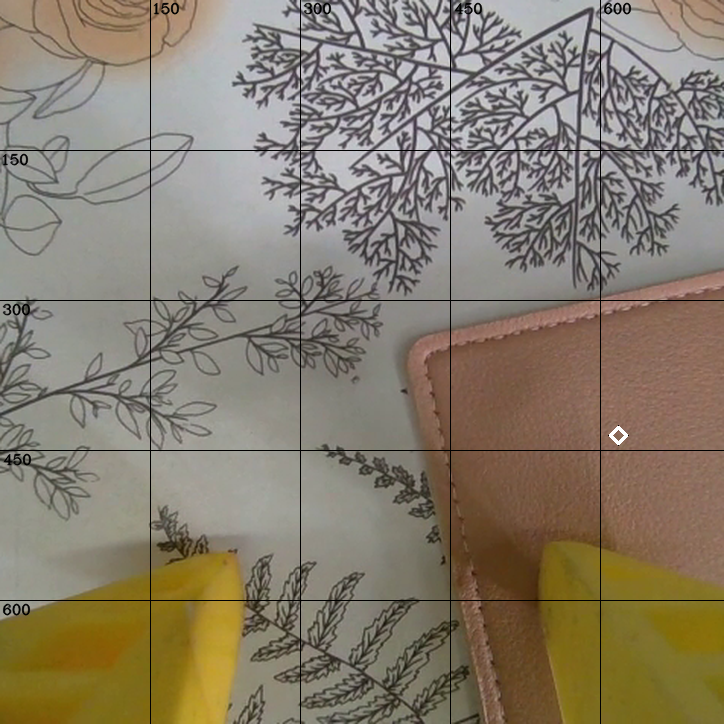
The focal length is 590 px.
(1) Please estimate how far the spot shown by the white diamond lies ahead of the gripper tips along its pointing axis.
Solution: 1.3 cm
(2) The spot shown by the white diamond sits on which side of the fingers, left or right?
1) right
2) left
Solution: 1) right
